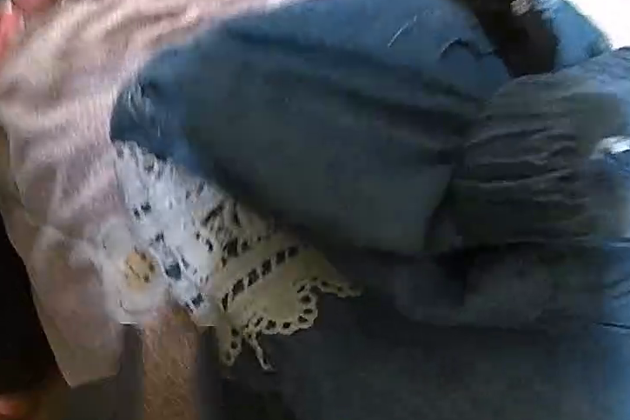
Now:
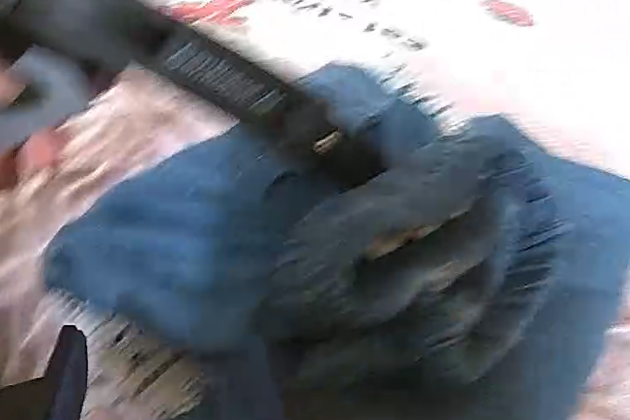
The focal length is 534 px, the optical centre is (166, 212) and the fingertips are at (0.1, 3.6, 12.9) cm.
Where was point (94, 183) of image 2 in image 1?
[183, 28]
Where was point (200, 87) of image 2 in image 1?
out of view
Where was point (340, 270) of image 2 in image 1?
[581, 154]
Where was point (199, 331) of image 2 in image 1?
[351, 214]
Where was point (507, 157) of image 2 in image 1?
out of view
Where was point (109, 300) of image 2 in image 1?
[202, 165]
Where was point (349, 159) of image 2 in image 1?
[537, 40]
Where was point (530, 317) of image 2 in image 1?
out of view
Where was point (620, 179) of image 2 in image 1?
out of view
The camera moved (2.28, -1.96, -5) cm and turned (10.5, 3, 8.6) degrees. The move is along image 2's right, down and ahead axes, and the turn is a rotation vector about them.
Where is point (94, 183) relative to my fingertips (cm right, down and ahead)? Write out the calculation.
In image 1: (183, 28)
Lens distortion: too large to triangulate
Estimated depth ≈ 26.1 cm
Right of the camera = (x − centre x) × depth ÷ focal length = (94 − 166) × 26.1 ÷ 534 = -3.5 cm
Down from the camera = (y − centre y) × depth ÷ focal length = (183 − 212) × 26.1 ÷ 534 = -1.4 cm
From the fingertips = (right, down, depth) − fingertips = (-3.5, -1.4, 26.1) − (0.1, 3.6, 12.9) = (-3.6, -5.0, 13.2) cm
If I closed now, would that point be between the fingertips? no
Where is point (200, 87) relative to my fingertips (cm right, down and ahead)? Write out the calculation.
In image 1: out of view, so can't triangulate
Estimated depth ≈ 12.2 cm
Right of the camera = (x − centre x) × depth ÷ focal length = (200 − 166) × 12.2 ÷ 534 = 0.8 cm
Down from the camera = (y − centre y) × depth ÷ focal length = (87 − 212) × 12.2 ÷ 534 = -2.9 cm
From the fingertips = (right, down, depth) − fingertips = (0.8, -2.9, 12.2) − (0.1, 3.6, 12.9) = (0.7, -6.5, -0.7) cm
If I closed now, would that point be between the fingertips? no
